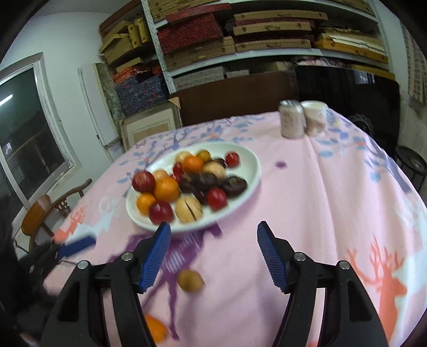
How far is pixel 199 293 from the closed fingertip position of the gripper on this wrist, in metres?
0.10

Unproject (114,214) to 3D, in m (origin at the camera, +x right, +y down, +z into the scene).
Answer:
(-0.221, 0.071, 0.311)

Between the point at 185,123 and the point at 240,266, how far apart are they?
1189 millimetres

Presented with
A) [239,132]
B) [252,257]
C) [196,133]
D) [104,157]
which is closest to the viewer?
[252,257]

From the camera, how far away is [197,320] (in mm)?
130

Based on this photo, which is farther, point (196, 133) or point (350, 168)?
point (196, 133)

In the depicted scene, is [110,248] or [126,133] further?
[126,133]

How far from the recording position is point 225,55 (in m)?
0.87

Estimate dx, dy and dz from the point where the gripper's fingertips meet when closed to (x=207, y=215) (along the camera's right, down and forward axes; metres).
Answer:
(-0.011, 0.013, 0.110)

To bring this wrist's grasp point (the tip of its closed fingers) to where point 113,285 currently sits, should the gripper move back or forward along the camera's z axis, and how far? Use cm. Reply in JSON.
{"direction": "back", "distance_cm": 7.9}

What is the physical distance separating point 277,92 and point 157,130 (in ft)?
3.15

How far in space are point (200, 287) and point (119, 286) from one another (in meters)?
0.13

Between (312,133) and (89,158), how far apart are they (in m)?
1.50

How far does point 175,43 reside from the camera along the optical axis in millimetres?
794

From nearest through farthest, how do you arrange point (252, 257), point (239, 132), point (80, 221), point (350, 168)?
point (252, 257)
point (350, 168)
point (80, 221)
point (239, 132)

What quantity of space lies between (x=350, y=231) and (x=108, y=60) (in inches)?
75.13

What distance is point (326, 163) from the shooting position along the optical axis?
0.27m

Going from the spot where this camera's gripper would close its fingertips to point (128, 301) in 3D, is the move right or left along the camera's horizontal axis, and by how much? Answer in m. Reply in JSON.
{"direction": "left", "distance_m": 0.034}

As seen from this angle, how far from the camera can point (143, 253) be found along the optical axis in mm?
78

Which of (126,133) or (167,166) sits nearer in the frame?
(167,166)

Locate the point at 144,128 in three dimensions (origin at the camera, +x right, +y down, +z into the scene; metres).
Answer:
(-0.604, -0.464, 1.265)

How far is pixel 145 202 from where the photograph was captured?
254 millimetres

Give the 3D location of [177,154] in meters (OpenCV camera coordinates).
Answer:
(-0.084, -0.064, 0.368)

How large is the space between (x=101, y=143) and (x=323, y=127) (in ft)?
5.13

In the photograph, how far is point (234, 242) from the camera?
0.664 ft

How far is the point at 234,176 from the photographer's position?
0.856 feet

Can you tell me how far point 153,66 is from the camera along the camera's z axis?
1263 mm
